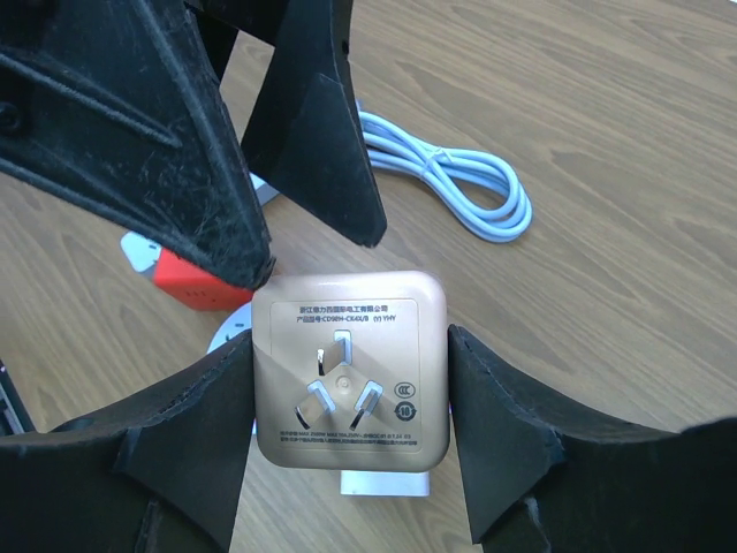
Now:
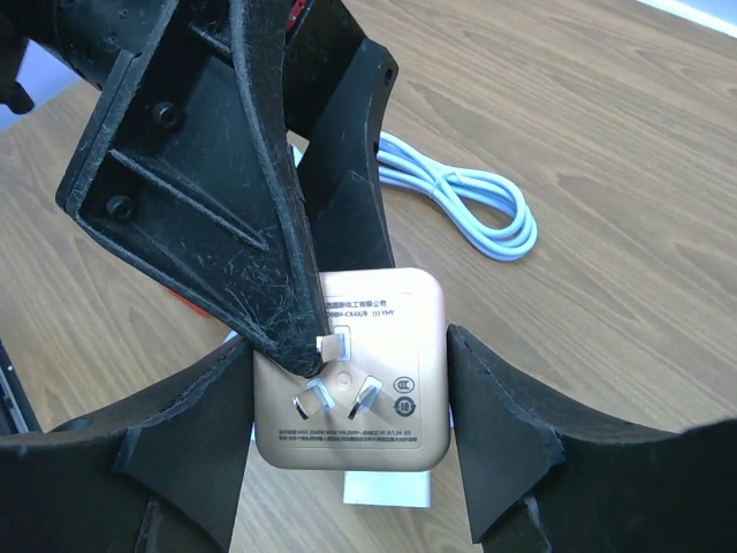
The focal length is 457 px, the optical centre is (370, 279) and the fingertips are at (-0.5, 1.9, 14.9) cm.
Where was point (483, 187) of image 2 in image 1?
[475, 167]
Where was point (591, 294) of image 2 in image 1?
[588, 273]
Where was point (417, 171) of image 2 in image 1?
[407, 153]
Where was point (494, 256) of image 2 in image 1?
[488, 238]
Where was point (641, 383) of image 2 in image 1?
[642, 362]
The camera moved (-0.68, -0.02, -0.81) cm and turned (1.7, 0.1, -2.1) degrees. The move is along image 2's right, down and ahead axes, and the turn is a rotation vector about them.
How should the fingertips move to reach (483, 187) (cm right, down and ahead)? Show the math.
Same point in image 1: (475, 167)
Lens distortion: small
With the camera's turn undone = (475, 167) rotated by (-1.7, -0.1, 2.1) degrees = (477, 185)
Parallax in x = 477 - 483 = -6 px, too small to triangulate
Depth ≈ 36.8 cm
Right of the camera = (x - centre x) × depth / focal length = (483 - 370) × 36.8 / 457 = 9.1 cm
Down from the camera = (y - centre y) × depth / focal length = (187 - 279) × 36.8 / 457 = -7.4 cm
Offset = (right, down, depth) - fingertips = (9.1, -7.4, 36.8) - (-0.5, 1.9, 14.9) = (9.6, -9.3, 21.9) cm
If I closed now, would that point be between the fingertips? no
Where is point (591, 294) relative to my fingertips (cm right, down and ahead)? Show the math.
Same point in image 1: (588, 273)
Lens distortion: small
With the camera's turn undone = (588, 273) rotated by (-1.7, -0.1, 2.1) degrees = (587, 295)
Parallax in x = 587 - 591 = -4 px, too small to triangulate
Depth ≈ 34.4 cm
Right of the camera ≈ 16.8 cm
Down from the camera ≈ 1.1 cm
Offset = (right, down, depth) - fingertips = (16.8, 1.1, 34.4) - (-0.5, 1.9, 14.9) = (17.3, -0.8, 19.5) cm
If I closed now, would that point be between the fingertips? no
